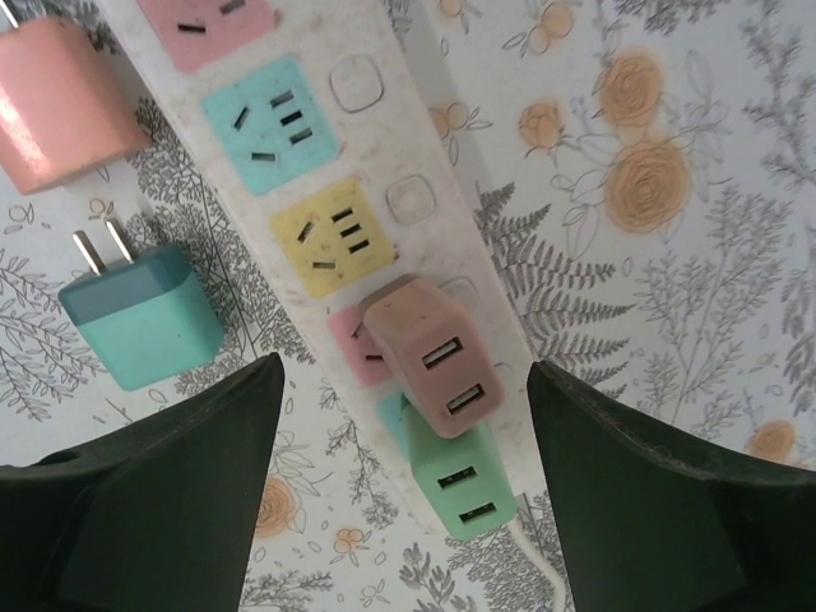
Prompt: Scanning upward from the bottom edge of the image, which of the pink plug at x=66, y=115 or the teal plug at x=143, y=313 do you hit first?
1) the pink plug
2) the teal plug
Response: 2

Prompt: For someone standing across from the camera and looking straight back at it, is the teal plug at x=143, y=313 to the right or left of the power strip?
1) left
2) right
Response: 2

Prompt: Panning a tight window horizontally from the power strip toward the pink plug at x=66, y=115: is that a pan to the right or left?
1) right
2) left
Response: 2

